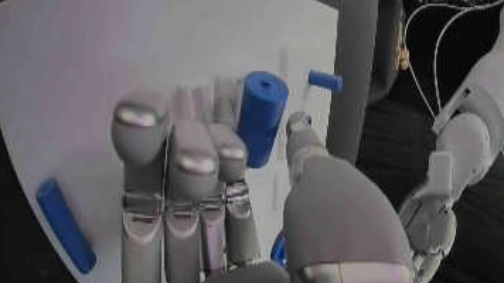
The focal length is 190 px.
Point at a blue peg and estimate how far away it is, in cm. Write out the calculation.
Position in the image: (261, 115)
Opposite edges: (240, 117), (279, 122)
Span in the image = sqrt((279 - 240)^2 + (122 - 117)^2) = 39 px
Real span ≈ 2.9 cm
Depth = focal length * real span / span in the image = 190 * 2.9 / 39 = 14.1 cm
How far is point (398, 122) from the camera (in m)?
2.05
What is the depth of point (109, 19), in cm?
7.2
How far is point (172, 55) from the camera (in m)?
0.11
